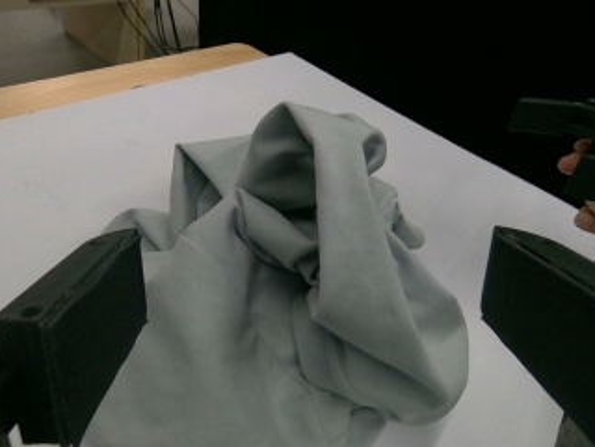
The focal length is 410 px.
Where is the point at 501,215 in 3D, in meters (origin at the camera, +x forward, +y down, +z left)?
(0.436, -0.009, -0.213)

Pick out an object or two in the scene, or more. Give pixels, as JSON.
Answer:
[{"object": "garment", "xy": [296, 280]}]

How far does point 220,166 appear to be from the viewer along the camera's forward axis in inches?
10.51

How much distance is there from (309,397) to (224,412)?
0.171 feet

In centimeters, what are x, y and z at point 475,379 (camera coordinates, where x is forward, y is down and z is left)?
(28.3, 10.6, -12.1)

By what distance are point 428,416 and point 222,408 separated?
120 millimetres

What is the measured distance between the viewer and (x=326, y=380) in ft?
0.787

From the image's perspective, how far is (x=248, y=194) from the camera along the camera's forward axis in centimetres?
24.9

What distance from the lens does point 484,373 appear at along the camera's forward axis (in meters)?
0.288

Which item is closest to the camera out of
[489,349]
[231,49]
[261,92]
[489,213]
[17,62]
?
[489,349]

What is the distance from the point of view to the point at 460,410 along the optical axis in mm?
264

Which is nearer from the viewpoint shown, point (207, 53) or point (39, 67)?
point (207, 53)

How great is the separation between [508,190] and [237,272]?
0.364m

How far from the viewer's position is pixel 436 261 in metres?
0.361

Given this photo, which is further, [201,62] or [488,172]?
[201,62]

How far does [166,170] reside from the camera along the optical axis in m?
0.366

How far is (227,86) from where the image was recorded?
506mm

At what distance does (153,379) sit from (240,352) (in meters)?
0.053
